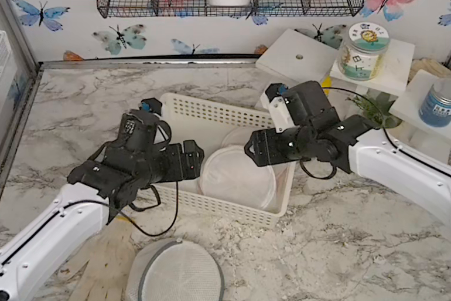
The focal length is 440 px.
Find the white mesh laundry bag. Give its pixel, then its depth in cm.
(181, 287), 80.8 cm
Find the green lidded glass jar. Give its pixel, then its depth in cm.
(362, 55), 84.1 cm
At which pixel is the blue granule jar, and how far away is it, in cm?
(439, 105), 85.9 cm
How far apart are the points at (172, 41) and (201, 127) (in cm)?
29.9
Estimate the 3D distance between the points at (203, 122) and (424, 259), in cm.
56.2
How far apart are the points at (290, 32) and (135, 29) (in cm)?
42.0
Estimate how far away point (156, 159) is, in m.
0.726
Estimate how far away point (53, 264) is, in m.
0.499
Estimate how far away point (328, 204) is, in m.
0.975
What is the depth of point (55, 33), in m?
1.202
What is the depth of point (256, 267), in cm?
88.4
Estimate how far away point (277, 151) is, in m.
0.800
